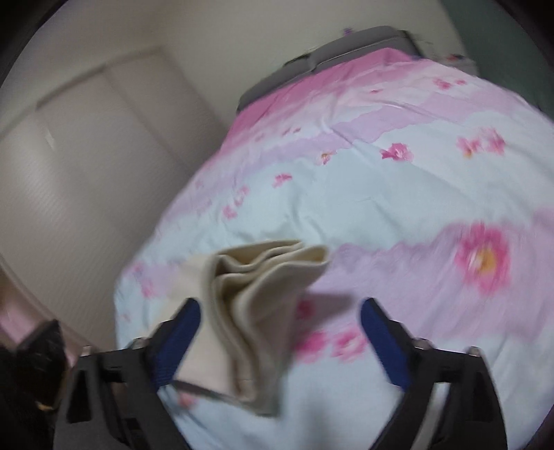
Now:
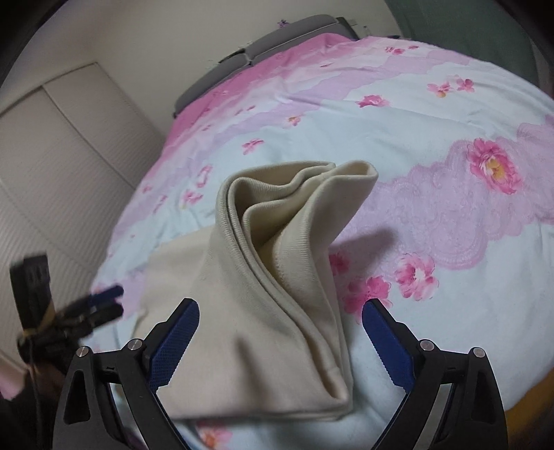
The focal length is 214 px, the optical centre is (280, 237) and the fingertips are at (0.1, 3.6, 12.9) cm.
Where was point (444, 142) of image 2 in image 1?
[437, 222]
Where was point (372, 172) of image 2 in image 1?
[327, 258]
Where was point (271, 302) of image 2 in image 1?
[221, 334]
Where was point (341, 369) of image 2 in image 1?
[258, 382]
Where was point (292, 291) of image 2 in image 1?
[240, 329]
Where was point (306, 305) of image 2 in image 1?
[248, 339]
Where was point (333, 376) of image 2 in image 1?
[247, 384]
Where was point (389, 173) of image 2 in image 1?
[374, 243]
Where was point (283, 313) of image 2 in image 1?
[227, 341]
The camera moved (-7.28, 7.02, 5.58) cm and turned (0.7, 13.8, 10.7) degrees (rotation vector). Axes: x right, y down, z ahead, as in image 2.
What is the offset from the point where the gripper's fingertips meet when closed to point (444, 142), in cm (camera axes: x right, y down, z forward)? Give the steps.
In image 1: (437, 222)
Lens distortion: too large to triangulate
Estimated depth ≈ 19.3 cm
Right of the camera ≈ 21.0 cm
Down from the camera ≈ -12.2 cm
Offset = (right, down, depth) - fingertips = (21.0, -12.2, 19.3) - (0.1, 3.6, 12.9) = (20.9, -15.8, 6.4) cm
Would the fingertips close on that exact spot? no
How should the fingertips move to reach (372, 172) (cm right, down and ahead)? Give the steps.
In image 1: (327, 258)
Lens distortion: too large to triangulate
Estimated depth ≈ 14.7 cm
Right of the camera ≈ 7.0 cm
Down from the camera ≈ -5.0 cm
Offset = (right, down, depth) - fingertips = (7.0, -5.0, 14.7) - (0.1, 3.6, 12.9) = (6.9, -8.6, 1.8) cm
Would the fingertips close on that exact spot? no
